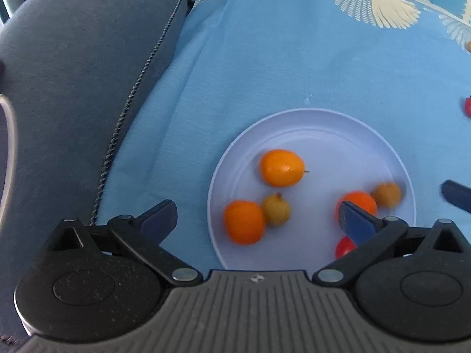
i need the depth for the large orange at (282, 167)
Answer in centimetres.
Its depth is about 20.6 centimetres.
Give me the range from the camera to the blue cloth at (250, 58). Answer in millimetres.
291 millimetres.
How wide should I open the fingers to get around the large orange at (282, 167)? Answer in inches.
My estimate is 1.5 inches.
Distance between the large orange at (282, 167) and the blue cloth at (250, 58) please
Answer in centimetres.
It's about 15.4 centimetres.
